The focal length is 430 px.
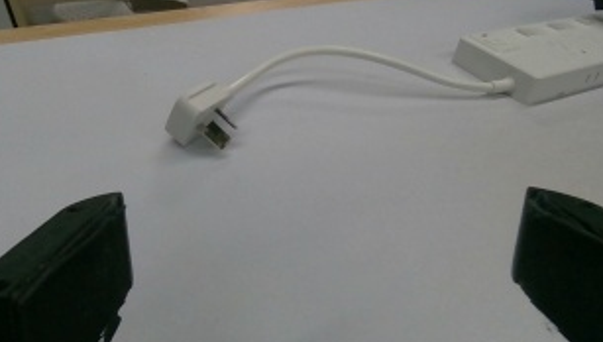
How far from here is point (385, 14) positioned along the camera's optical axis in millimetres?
499

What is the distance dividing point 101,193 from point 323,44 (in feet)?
0.873

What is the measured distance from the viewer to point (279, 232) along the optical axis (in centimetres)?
22.2

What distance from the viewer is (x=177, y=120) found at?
257 millimetres

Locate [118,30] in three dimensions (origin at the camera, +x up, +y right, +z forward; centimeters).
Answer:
(13.8, -18.0, 41.2)

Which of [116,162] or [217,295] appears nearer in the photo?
[217,295]

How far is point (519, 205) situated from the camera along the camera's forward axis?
255mm

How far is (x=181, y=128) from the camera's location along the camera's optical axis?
25.9cm

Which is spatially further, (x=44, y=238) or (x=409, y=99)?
(x=409, y=99)

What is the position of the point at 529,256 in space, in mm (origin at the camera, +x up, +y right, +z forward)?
(-18, 47, 89)

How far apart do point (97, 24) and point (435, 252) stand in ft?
1.423

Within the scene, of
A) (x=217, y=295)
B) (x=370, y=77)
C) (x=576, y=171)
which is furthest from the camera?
(x=370, y=77)

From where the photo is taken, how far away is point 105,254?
0.250 ft

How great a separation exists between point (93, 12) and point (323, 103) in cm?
119.8

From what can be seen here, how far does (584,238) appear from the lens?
7.7cm

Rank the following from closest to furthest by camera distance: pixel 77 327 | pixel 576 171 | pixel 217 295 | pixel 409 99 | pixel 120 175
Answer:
pixel 77 327 < pixel 217 295 < pixel 120 175 < pixel 576 171 < pixel 409 99

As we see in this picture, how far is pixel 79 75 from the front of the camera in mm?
336

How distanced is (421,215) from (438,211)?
12 mm

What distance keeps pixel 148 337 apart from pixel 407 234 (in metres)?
0.137

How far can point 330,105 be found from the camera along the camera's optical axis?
32.9 cm

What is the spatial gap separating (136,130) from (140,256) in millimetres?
112

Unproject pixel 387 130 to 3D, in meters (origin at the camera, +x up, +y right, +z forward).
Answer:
(0.028, 0.061, 0.308)

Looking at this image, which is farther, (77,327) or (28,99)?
(28,99)
